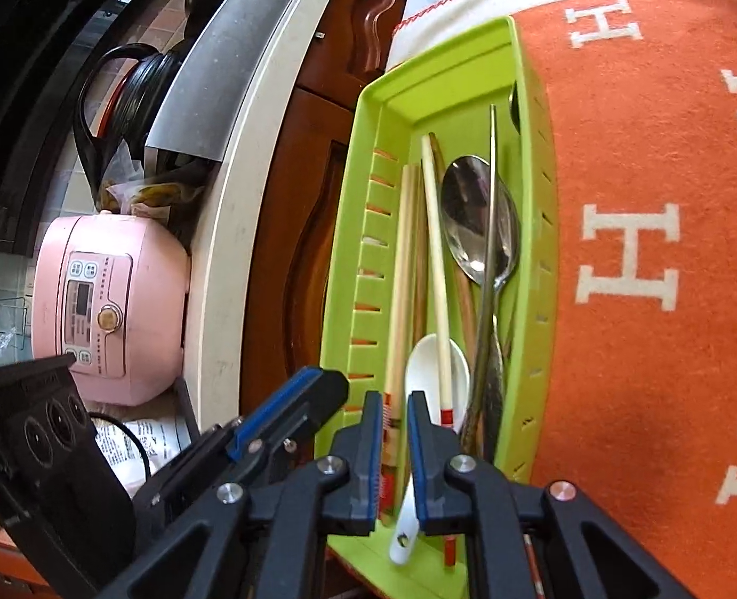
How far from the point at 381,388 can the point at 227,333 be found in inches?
5.60

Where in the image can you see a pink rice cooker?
(109, 301)

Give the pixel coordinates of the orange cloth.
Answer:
(674,215)

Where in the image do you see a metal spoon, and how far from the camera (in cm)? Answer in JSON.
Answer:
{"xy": [477, 215], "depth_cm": 13.8}

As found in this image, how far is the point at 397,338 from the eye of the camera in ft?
0.624

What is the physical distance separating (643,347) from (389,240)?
0.153 meters

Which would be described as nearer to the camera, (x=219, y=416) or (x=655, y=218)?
(x=655, y=218)

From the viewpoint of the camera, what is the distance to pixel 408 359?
0.187 meters

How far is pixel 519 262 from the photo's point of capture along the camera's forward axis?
0.138m

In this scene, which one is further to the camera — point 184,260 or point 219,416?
point 184,260

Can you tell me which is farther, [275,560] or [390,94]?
[390,94]

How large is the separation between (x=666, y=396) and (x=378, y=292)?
0.162 meters

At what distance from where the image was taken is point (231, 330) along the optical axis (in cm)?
25.7

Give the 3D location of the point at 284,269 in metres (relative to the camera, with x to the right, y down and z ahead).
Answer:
(-0.082, -0.030, 0.309)

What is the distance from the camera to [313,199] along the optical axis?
32.6 cm

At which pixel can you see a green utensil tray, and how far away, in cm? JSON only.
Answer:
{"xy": [434, 66], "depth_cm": 15.3}

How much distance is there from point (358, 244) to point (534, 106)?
12.2cm

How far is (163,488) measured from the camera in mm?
114

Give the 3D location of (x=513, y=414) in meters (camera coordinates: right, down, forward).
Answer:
(0.046, 0.036, 0.091)

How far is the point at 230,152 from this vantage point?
0.877ft

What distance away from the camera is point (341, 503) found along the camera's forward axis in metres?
0.068

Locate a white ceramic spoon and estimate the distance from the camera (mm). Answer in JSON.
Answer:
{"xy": [431, 370], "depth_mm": 163}
